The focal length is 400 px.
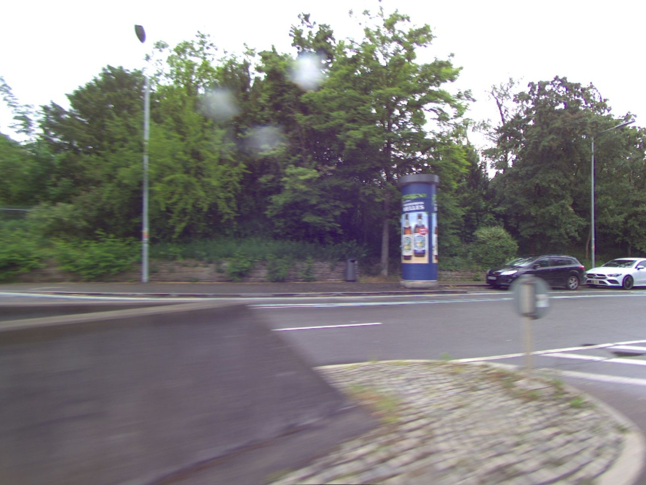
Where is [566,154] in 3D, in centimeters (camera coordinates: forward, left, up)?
(2151, -1346, 465)

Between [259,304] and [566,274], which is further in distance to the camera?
[566,274]

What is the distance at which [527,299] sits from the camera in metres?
3.89

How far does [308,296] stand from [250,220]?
7947 mm

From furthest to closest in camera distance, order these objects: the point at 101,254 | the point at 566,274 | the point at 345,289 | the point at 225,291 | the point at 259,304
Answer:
1. the point at 566,274
2. the point at 101,254
3. the point at 345,289
4. the point at 225,291
5. the point at 259,304

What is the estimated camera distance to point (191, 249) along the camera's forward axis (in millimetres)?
16374

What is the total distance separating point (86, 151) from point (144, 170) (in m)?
5.66

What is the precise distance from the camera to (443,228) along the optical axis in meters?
18.9

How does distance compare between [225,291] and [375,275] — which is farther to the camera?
[375,275]

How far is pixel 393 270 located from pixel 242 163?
28.3ft

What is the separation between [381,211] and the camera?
18.2 meters

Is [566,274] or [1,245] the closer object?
[1,245]

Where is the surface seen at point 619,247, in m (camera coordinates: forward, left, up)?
(28.08, -21.56, -0.33)

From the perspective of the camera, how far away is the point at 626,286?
17.3 meters

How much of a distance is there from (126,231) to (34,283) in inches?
185

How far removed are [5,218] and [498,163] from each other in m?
24.4

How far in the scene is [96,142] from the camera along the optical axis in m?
17.8

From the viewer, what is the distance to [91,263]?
14.8 m

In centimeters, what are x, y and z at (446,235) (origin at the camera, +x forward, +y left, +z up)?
(1956, -616, 36)

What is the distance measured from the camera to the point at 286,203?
1814 centimetres

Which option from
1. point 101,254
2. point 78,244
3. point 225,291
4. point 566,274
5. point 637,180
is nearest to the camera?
point 225,291

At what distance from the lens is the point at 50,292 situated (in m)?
11.8

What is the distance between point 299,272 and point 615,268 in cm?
1449
